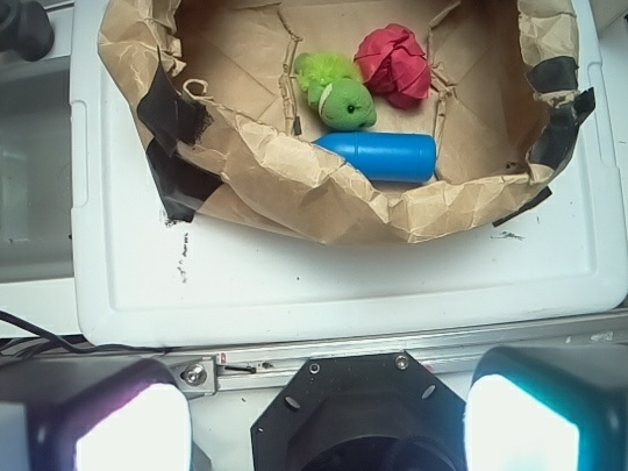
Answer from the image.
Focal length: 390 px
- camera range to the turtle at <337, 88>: 0.24 metres
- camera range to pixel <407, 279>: 0.28 metres
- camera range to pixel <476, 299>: 0.28 metres
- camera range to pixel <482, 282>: 0.28 metres
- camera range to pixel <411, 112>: 0.28 metres
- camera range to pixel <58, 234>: 0.30 metres
